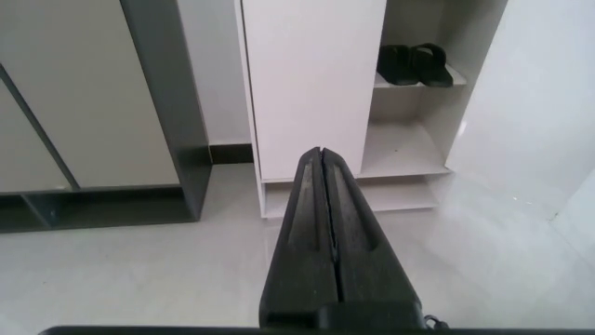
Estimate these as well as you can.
[INFO] distant one of the spot at pixel 70,45, the spot at pixel 506,242: spot at pixel 506,242
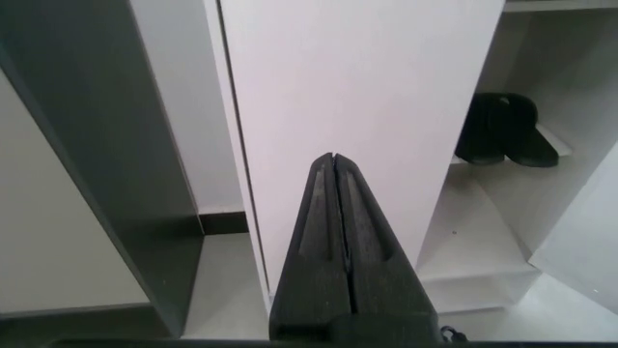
[INFO] distant one of the spot at pixel 48,253, the spot at pixel 202,39: spot at pixel 202,39
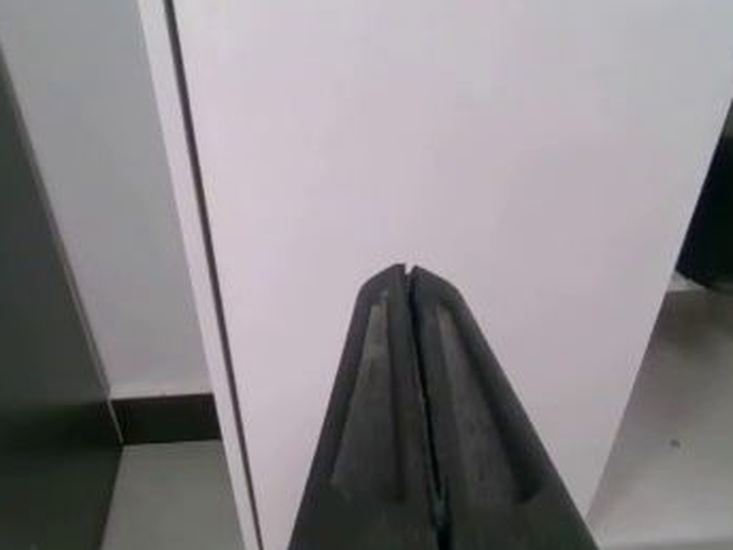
[INFO] distant one of the spot at pixel 727,312, the spot at pixel 369,146: spot at pixel 727,312
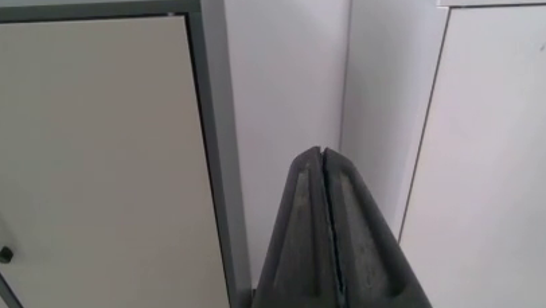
[INFO] distant one of the spot at pixel 34,31, the spot at pixel 43,145: spot at pixel 43,145
